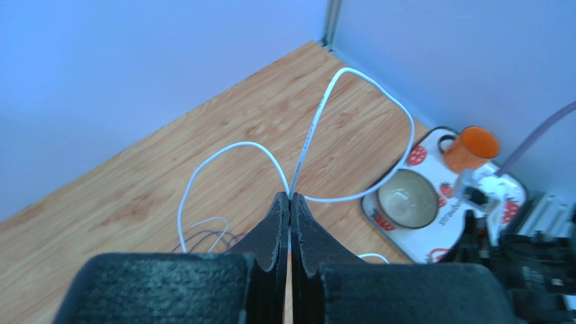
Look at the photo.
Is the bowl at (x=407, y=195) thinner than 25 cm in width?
yes
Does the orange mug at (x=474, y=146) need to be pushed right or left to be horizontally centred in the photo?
left
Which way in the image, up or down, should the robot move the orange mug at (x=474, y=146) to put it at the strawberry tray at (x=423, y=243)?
down
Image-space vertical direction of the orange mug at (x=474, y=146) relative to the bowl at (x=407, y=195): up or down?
up
